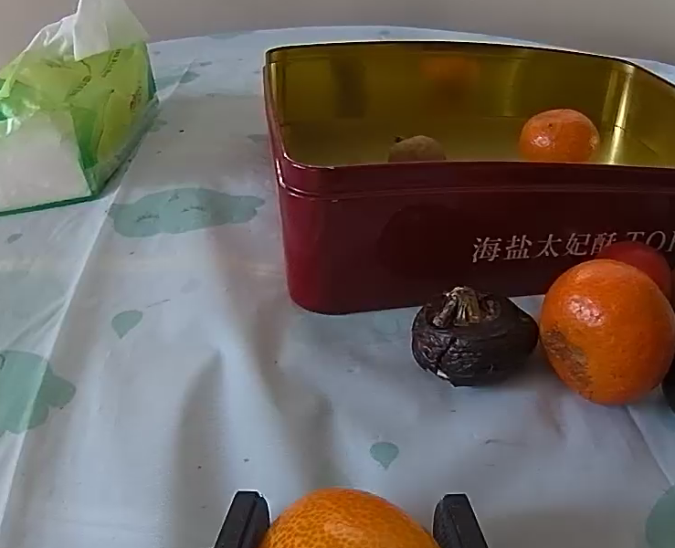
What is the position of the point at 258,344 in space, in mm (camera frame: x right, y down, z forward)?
(-24, 22, 172)

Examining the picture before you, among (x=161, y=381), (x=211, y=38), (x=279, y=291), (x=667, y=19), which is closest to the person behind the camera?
(x=161, y=381)

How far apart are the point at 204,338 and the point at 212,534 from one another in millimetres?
70

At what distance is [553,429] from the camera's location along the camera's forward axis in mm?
143

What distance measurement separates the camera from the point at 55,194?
25.8 cm

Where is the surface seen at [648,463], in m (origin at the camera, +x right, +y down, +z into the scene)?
(0.086, 0.050, 0.132)

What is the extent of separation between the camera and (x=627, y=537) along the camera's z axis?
11.4 cm

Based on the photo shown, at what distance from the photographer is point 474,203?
0.17 m

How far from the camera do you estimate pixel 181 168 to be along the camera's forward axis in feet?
0.93

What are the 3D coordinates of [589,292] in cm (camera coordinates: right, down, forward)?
(6.6, 0.3, 13.8)

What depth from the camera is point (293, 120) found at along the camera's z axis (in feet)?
1.05

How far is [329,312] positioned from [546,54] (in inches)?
9.51

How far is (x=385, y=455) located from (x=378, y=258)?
64 millimetres

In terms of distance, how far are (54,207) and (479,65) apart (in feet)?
0.83

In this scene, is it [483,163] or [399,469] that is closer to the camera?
[399,469]

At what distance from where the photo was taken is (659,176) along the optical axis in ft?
0.56

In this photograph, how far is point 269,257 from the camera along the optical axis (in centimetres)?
21.2

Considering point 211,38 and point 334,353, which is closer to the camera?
point 334,353

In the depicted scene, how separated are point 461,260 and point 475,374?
0.04 meters

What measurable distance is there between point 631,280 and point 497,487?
66mm

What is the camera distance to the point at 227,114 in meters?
0.35

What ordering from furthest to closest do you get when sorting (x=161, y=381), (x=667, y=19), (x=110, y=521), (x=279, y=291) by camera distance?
(x=667, y=19)
(x=279, y=291)
(x=161, y=381)
(x=110, y=521)

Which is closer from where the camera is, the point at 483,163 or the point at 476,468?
the point at 476,468
